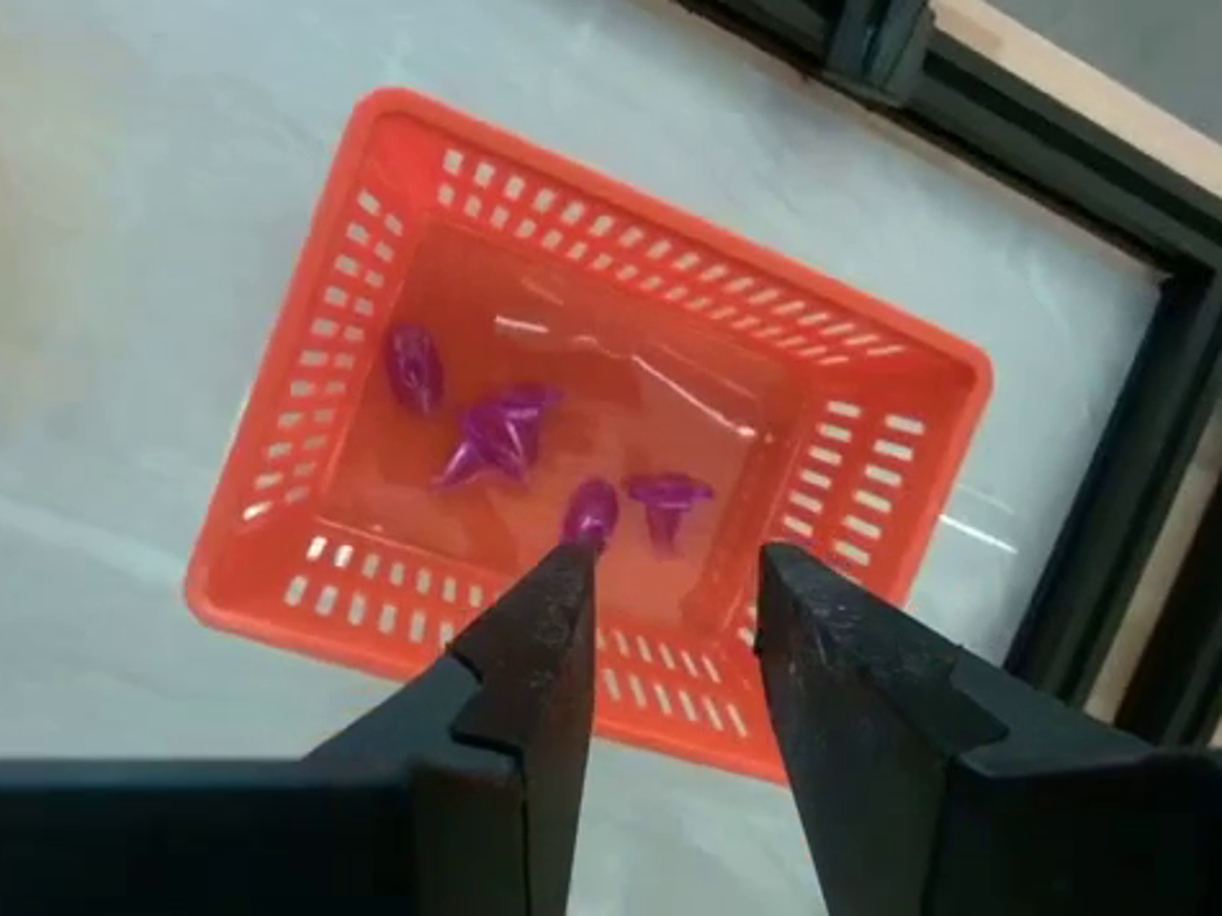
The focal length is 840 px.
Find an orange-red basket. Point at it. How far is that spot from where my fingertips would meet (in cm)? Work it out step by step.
Where the fingertips would meet: at (697, 590), depth ≈ 10.9 cm
Orange-red basket: at (878, 430), depth ≈ 22.0 cm
Forward = object depth - fingertip depth = 22.0 - 10.9 = 11.1 cm
Right of the fingertips ≈ 5.8 cm
Down from the fingertips ≈ -2.3 cm
Distance = √(forward² + right² + down²) = √(11.1² + 5.8² + (-2.3)²) = 12.7 cm
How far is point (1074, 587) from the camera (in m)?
0.27
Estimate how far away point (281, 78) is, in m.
0.21
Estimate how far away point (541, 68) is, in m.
0.22
